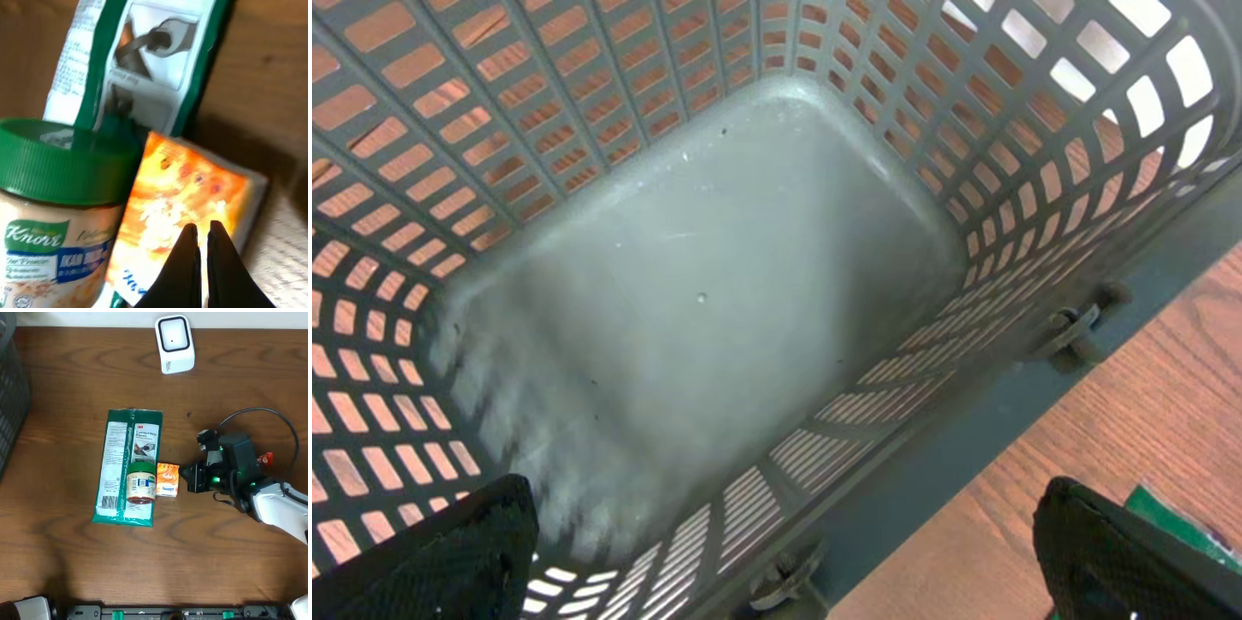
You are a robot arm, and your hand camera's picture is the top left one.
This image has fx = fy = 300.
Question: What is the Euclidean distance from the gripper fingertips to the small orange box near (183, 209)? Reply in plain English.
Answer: The gap is 2.5 cm.

